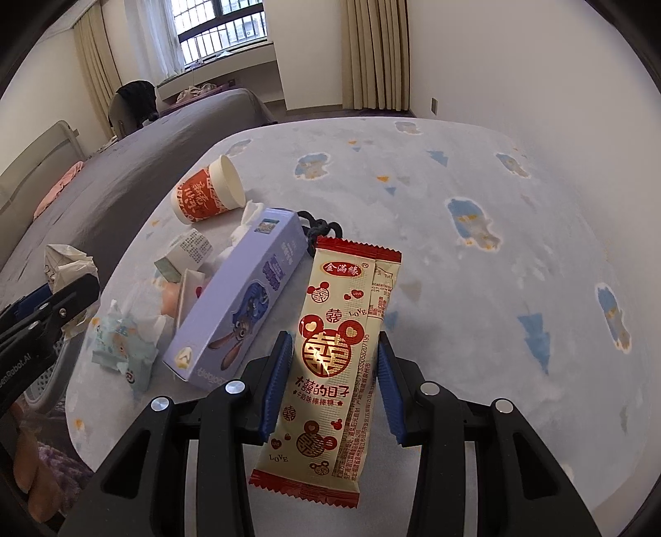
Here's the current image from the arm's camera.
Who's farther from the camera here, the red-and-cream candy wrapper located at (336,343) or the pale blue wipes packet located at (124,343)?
pale blue wipes packet
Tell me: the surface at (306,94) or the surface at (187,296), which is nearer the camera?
surface at (187,296)
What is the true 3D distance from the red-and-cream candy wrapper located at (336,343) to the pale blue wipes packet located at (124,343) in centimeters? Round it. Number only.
19
